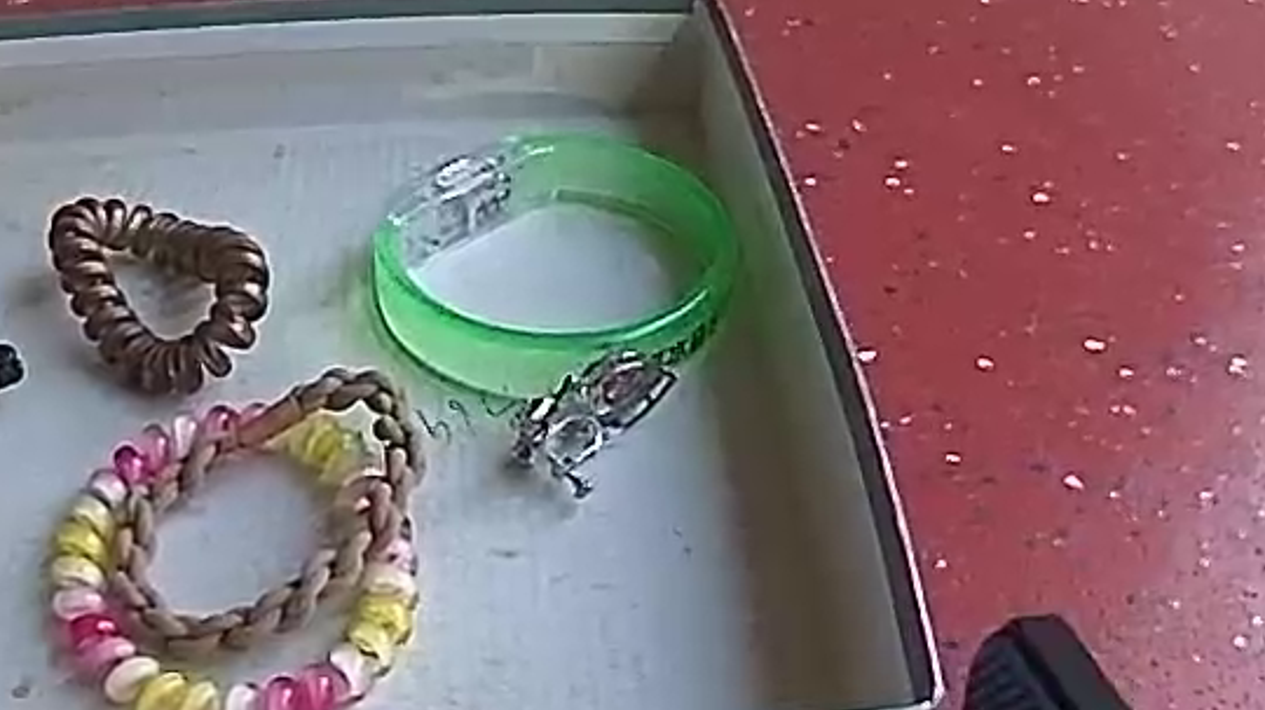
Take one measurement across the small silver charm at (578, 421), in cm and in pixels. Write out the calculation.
Physical span ≈ 2.7 cm
Edges: (539, 472), (631, 354)
Apparent span = √((631 − 539)² + (472 − 354)²) = 150 px
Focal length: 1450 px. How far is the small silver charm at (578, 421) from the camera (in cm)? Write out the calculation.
Depth = focal length × physical span / apparent span = 1450 × 2.7 / 150 = 26.1 cm
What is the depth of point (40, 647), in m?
0.232
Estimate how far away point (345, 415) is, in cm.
26.9
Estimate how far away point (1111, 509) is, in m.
0.250
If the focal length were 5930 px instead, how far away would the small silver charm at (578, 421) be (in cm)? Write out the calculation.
Depth = focal length × physical span / apparent span = 5930 × 2.7 / 150 = 106.7 cm
